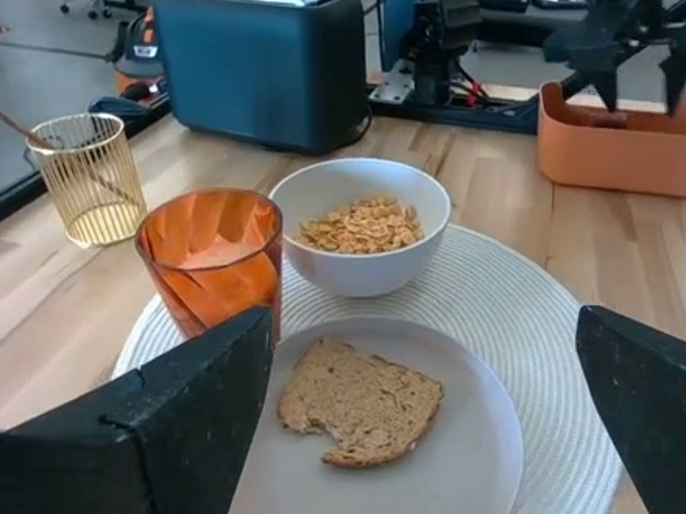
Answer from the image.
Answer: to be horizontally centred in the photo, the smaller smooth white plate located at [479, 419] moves left.
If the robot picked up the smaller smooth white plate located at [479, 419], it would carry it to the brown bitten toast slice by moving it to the left in the frame.
